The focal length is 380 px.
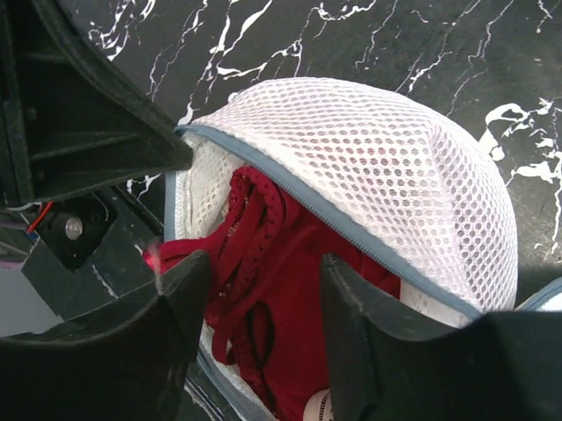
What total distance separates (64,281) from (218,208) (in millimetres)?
230

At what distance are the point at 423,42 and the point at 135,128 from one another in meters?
0.19

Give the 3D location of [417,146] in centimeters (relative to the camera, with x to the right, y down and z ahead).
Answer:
(4.9, -2.3, 13.5)

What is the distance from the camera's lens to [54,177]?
167 millimetres

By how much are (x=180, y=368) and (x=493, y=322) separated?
8.8 centimetres

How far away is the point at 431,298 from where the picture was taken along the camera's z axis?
0.14 meters

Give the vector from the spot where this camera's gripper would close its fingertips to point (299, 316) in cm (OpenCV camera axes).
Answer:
(1.5, 2.5, 0.9)

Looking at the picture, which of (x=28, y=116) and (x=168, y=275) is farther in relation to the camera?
(x=28, y=116)

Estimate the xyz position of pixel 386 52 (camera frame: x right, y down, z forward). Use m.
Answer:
(0.071, -0.107, 0.256)

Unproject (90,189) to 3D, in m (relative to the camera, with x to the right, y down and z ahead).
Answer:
(-0.088, -0.009, 0.175)

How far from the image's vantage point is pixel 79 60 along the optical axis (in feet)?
0.45

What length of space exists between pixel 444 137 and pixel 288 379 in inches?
4.56

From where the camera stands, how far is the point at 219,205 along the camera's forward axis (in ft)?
0.63

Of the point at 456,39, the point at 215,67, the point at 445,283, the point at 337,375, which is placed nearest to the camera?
the point at 337,375

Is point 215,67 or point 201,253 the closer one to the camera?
point 201,253

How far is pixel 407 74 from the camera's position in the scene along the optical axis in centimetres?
25.0

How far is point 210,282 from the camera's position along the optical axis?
0.15 m

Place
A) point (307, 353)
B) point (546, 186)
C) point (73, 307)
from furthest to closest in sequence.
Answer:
point (73, 307) > point (546, 186) > point (307, 353)

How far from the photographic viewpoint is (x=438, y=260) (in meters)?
0.14

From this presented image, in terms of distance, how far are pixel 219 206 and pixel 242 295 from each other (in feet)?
0.19

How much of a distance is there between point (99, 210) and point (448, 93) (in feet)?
0.94

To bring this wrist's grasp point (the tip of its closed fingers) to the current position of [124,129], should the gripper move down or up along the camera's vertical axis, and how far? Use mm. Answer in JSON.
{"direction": "up", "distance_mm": 56}

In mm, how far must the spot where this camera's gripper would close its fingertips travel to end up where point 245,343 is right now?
38

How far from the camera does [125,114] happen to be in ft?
0.55

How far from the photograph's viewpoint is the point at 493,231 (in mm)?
149

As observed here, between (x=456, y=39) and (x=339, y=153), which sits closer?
(x=339, y=153)

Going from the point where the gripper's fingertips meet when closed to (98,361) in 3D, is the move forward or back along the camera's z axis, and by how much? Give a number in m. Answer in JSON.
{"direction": "back", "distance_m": 0.093}
